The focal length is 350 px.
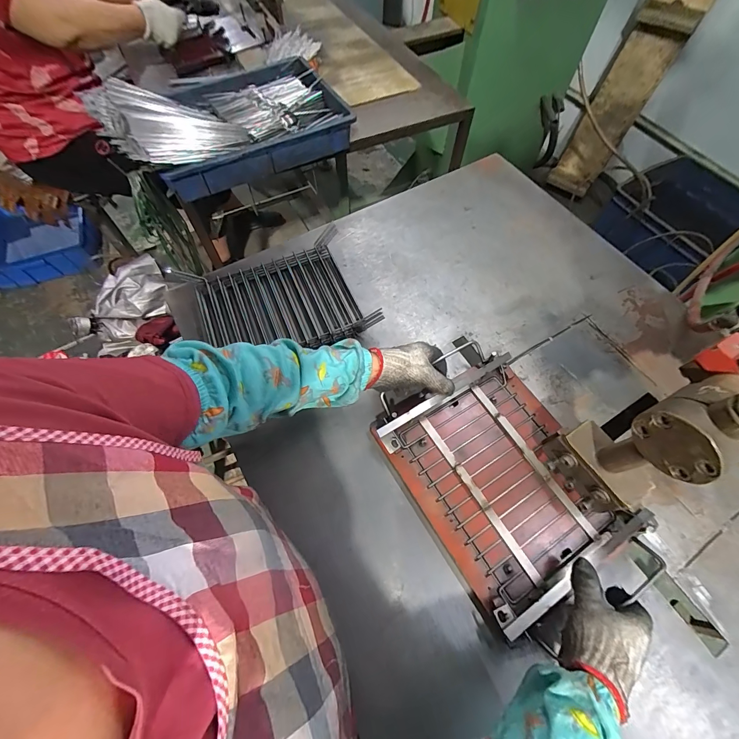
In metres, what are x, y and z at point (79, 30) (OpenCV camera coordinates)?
(-0.681, -0.797, 0.814)

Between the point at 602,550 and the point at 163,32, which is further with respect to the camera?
the point at 163,32

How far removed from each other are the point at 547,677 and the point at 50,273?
224.2 cm

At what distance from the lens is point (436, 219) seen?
2.354 ft

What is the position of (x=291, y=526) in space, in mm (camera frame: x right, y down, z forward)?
(-100, 201, 442)

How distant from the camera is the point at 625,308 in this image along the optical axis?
24.63 inches

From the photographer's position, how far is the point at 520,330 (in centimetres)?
60.5

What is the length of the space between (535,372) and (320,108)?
0.775m

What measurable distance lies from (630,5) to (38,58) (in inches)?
97.41

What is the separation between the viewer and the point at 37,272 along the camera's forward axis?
5.317 feet

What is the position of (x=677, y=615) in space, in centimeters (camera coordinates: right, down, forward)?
(37.1, 29.7, 41.8)

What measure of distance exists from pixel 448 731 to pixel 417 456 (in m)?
0.289

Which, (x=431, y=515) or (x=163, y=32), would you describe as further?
(x=163, y=32)

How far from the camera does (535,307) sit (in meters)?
0.622

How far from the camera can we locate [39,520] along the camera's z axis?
0.554 feet

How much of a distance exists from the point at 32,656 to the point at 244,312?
56.8cm

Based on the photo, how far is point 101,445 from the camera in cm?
21.1

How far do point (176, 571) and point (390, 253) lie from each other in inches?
24.10

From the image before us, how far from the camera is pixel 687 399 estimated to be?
303 millimetres

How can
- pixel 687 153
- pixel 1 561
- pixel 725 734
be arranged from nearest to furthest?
pixel 1 561
pixel 725 734
pixel 687 153

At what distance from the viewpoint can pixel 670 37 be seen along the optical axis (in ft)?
5.053

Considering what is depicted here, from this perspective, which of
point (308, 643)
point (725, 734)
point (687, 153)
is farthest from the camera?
point (687, 153)

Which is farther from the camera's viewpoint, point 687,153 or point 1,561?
point 687,153
